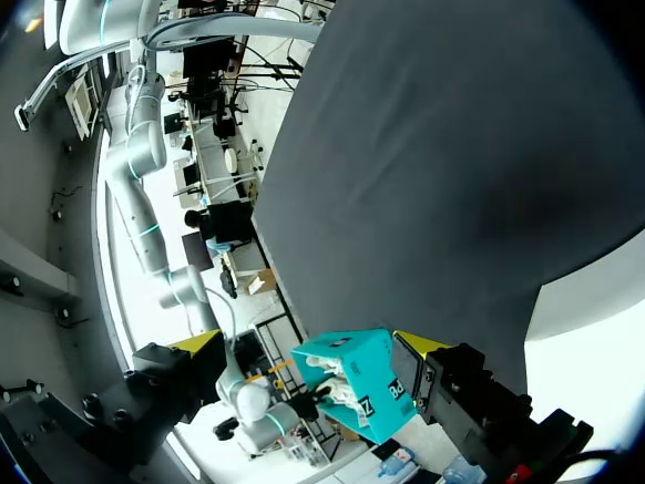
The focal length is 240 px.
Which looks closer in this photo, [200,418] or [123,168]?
[123,168]

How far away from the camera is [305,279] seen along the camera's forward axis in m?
0.866

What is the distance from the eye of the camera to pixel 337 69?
0.417 m

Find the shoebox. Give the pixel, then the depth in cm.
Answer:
[368,389], 46.3 cm

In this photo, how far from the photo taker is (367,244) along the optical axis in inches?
20.82

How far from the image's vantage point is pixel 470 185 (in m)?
0.292

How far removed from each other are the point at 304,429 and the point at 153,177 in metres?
4.643

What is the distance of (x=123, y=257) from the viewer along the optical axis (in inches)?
103.15

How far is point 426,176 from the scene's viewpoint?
35.4 centimetres

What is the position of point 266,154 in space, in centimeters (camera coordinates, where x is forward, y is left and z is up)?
(269.6, 68.0, 108.7)

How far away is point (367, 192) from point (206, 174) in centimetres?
393.2

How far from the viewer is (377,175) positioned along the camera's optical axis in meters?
0.444

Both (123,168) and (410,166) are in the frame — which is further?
(123,168)

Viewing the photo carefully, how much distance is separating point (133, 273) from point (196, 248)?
113.1 cm

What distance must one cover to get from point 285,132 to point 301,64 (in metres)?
1.451

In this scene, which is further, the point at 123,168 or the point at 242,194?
the point at 242,194

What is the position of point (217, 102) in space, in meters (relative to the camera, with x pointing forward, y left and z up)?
(2.652, 1.449, 2.002)

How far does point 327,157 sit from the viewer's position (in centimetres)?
55.4
